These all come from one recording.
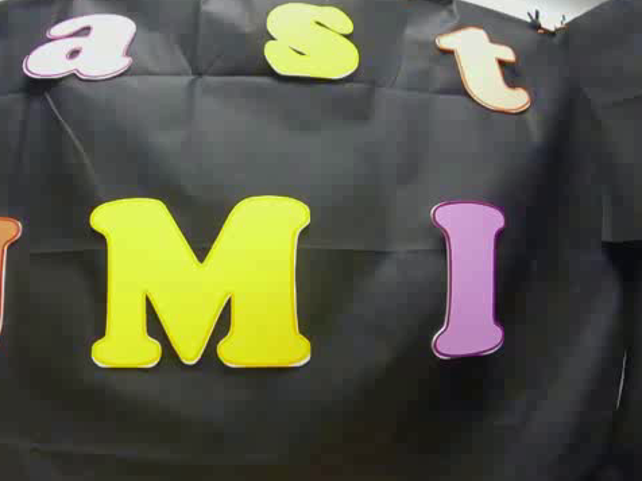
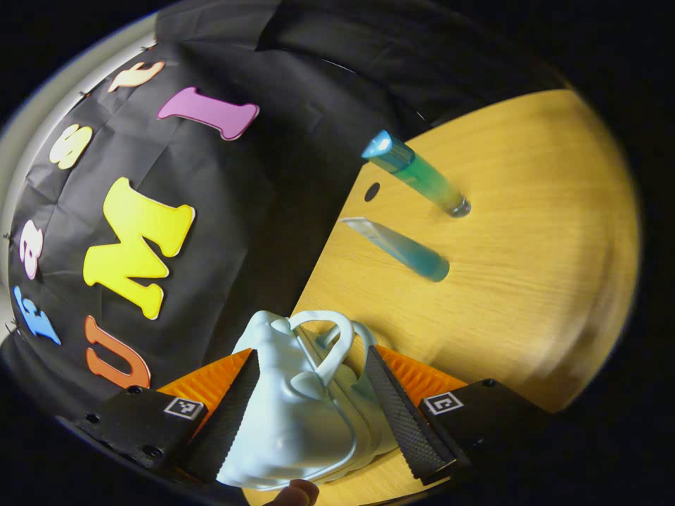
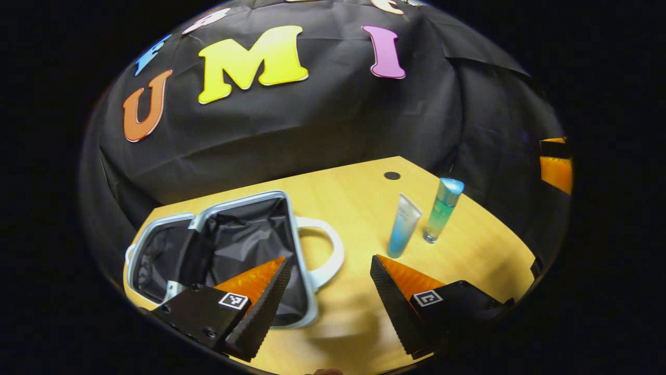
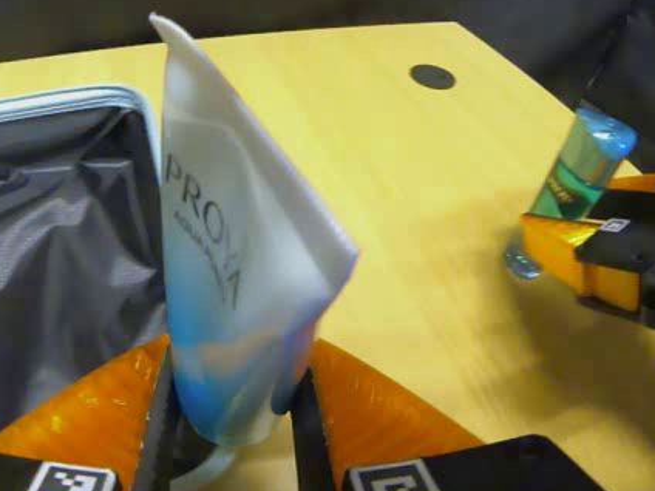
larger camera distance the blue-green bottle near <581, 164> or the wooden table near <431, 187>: The wooden table.
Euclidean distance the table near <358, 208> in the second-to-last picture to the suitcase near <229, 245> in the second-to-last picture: 30.9cm.
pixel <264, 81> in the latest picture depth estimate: 47.8cm.
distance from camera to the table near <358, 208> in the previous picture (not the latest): 39.2cm.
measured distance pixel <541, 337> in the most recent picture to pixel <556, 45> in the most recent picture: 57.9cm.
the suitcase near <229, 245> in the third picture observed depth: 28.2cm.
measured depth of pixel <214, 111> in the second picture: 42.6cm.
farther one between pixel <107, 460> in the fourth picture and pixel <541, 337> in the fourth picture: Pixel <541, 337> in the fourth picture.
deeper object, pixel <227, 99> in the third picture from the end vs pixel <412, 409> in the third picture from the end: Pixel <227, 99> in the third picture from the end.
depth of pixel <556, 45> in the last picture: 66.8cm.
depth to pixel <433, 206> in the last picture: 39.6cm.
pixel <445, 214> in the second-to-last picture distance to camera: 22.6cm.
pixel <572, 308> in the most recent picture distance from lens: 34.9cm.
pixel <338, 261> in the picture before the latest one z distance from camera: 22.9cm.
